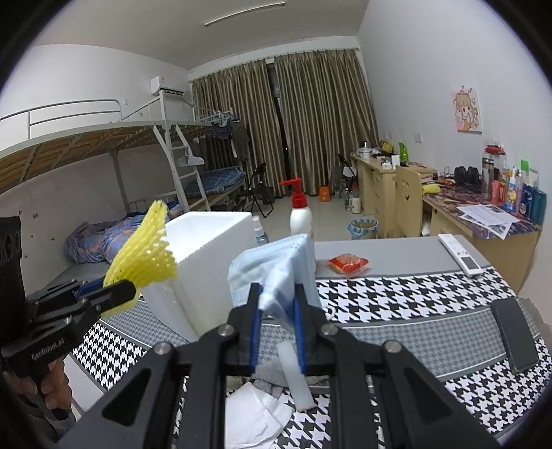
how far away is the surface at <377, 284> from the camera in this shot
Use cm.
Its depth is about 36.8 cm.
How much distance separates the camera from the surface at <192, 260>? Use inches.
About 9.4 in.
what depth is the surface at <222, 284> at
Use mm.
291 mm.
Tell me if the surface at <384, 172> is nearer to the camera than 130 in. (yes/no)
Yes.
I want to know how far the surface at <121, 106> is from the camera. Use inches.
The depth is 75.1 in.
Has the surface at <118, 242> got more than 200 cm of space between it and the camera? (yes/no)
No.
